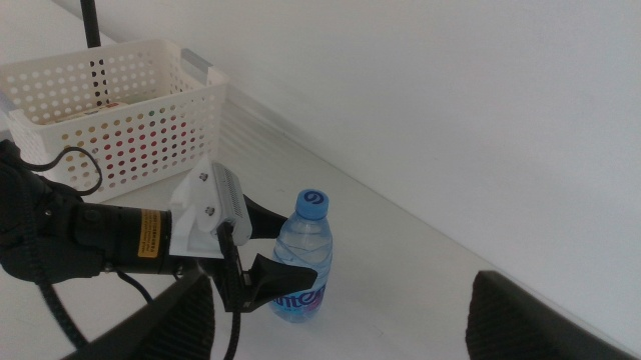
1. Please estimate how far the bottle lies ahead of the gripper tips along its pointing axis.
A) 0.289 m
B) 0.501 m
A
2. left or right to line up w/ the bottle?
A) right
B) left
B
